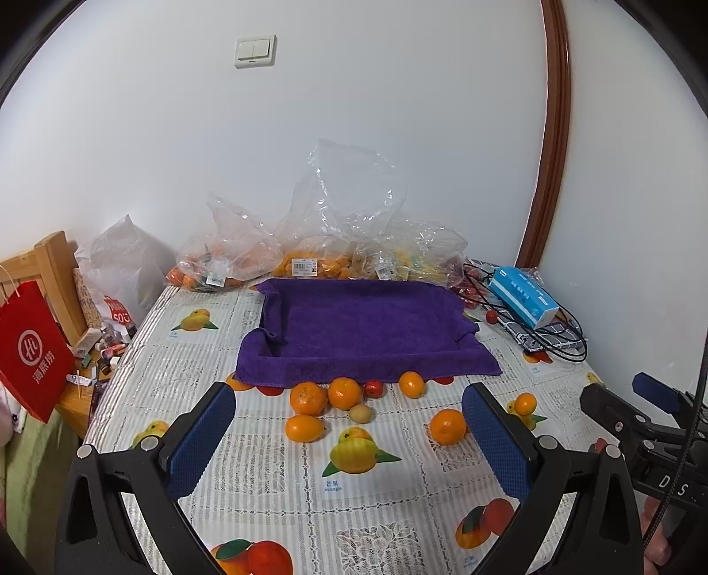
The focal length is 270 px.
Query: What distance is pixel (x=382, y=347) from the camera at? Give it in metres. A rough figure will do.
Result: About 0.42 metres.
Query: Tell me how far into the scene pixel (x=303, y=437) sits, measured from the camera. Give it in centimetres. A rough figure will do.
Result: About 26 centimetres.
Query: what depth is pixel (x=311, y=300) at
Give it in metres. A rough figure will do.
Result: About 0.50 metres.
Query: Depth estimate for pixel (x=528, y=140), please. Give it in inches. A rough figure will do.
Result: About 21 inches.
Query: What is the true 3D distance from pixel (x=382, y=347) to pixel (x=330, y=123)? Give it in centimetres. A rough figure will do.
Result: About 48 centimetres.
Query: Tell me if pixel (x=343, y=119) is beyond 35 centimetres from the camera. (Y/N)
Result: Y.
